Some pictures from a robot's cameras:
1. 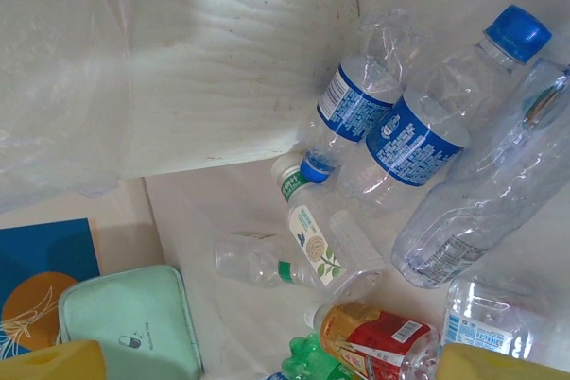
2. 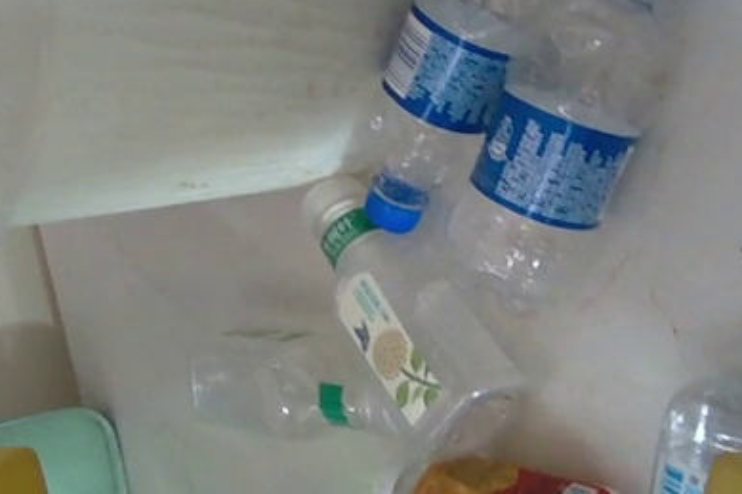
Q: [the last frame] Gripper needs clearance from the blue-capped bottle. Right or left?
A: left
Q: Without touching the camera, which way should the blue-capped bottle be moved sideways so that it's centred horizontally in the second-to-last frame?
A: left
